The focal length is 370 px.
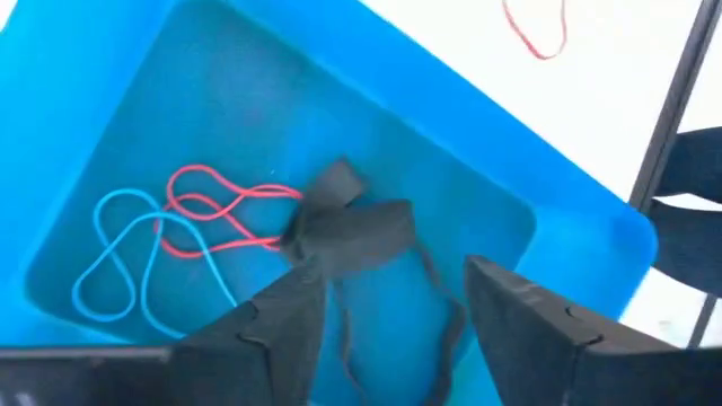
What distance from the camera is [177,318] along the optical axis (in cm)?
18.1

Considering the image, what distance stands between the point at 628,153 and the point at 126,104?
29.4 centimetres

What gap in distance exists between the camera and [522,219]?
228mm

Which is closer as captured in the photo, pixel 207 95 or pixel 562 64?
pixel 207 95

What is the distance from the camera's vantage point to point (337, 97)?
0.604 feet

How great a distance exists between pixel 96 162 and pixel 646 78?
1.044 feet

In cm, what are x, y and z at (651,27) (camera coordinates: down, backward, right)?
(-11.3, -22.9, 18.2)

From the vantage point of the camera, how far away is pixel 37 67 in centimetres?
10.9

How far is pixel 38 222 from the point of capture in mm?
155

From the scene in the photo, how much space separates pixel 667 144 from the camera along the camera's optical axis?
0.248 m

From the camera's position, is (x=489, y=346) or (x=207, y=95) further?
(x=207, y=95)

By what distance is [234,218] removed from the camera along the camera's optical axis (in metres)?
0.178

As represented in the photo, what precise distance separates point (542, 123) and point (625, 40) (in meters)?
0.077

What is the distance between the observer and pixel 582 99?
225 mm

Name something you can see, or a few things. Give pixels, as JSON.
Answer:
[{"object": "red band", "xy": [220, 209]}, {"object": "blue band", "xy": [112, 246]}, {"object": "dark band", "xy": [350, 231]}]

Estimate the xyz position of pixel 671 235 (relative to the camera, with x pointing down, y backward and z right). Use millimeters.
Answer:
(54, -676, 576)

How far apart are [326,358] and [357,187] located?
0.099 m

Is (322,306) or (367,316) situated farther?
(367,316)
